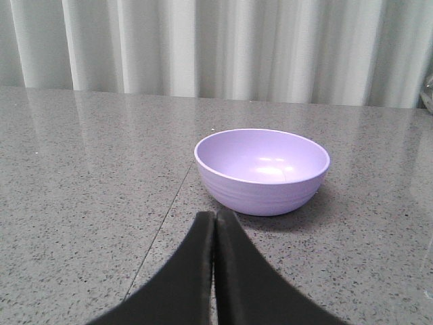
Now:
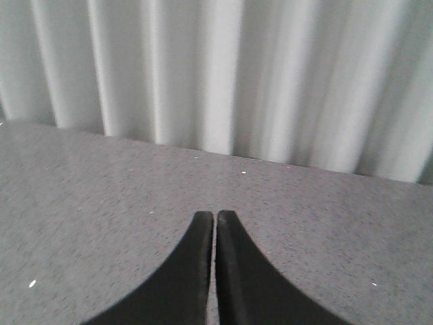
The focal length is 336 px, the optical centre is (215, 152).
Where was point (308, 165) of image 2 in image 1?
[269, 100]
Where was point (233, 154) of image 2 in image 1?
[199, 96]
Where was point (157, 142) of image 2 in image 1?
[126, 92]
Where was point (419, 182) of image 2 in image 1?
[366, 104]
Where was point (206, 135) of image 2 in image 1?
[173, 83]
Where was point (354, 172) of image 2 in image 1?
[310, 102]
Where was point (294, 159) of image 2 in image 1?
[256, 96]
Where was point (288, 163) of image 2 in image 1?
[251, 100]
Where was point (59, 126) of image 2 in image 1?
[26, 86]
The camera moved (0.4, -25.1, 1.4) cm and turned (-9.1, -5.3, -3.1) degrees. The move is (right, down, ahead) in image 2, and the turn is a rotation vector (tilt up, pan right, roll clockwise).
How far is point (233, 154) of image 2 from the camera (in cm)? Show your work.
Match in image 1: (199, 96)
Lens distortion: small
Without the rotation = (199, 96) rotated by (9.1, 5.3, 3.1) degrees = (235, 39)
Parallax in y = 39 - 154 = -115 px
Pixels from centre = 39 - 152 = -113 px
Depth = (focal length · move down - pixels from centre · move ahead) / parallax = (336 · (-25.1) - (-113) · 1.4) / (-115) = (-8433.6 - (-158.2)) / (-115) = -8275.4 / (-115) = 72.0 cm
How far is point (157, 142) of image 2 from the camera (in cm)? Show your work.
Match in image 1: (126, 92)
Lens distortion: small
Without the rotation = (126, 92) rotated by (9.1, 5.3, 3.1) degrees = (160, 33)
Parallax in y = 33 - 142 = -109 px
Pixels from centre = 33 - 152 = -119 px
Depth = (focal length · move down - pixels from centre · move ahead) / parallax = (336 · (-25.1) - (-119) · 1.4) / (-109) = (-8433.6 - (-166.6)) / (-109) = -8267 / (-109) = 75.8 cm
